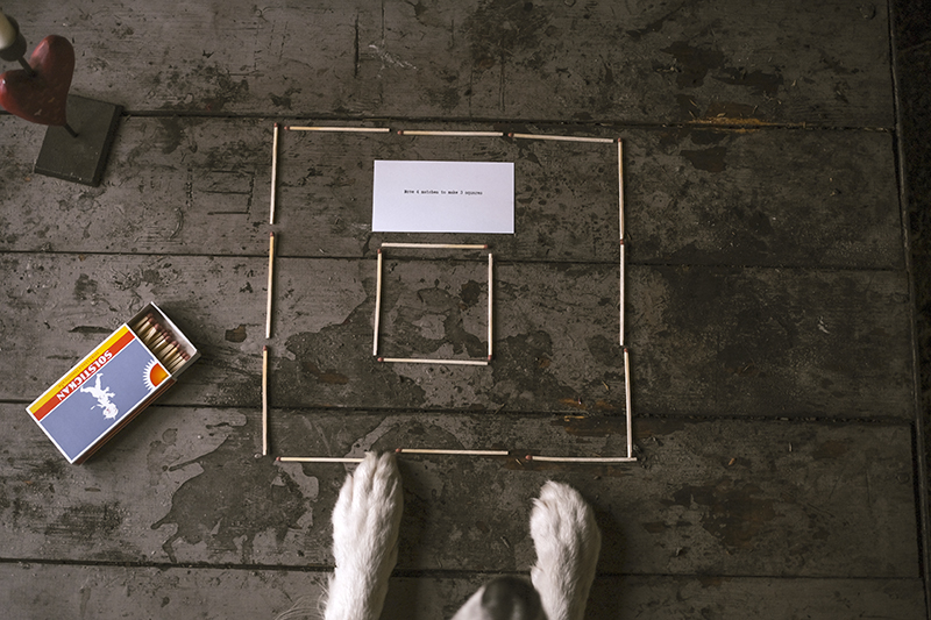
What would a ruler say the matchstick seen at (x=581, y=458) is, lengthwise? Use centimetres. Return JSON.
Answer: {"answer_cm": 9.2}
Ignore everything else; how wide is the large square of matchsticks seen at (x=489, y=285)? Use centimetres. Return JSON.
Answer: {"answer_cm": 34.5}
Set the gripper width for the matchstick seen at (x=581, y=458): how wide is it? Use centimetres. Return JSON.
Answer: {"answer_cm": 0.5}
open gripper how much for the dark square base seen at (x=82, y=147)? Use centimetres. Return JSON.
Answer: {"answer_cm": 5.6}
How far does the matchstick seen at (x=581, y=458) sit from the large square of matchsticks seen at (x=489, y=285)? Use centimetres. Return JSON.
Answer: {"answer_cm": 16.2}
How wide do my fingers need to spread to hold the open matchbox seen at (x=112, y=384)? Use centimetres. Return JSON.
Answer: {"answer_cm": 6.2}
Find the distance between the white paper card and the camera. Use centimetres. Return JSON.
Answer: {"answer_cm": 58.0}
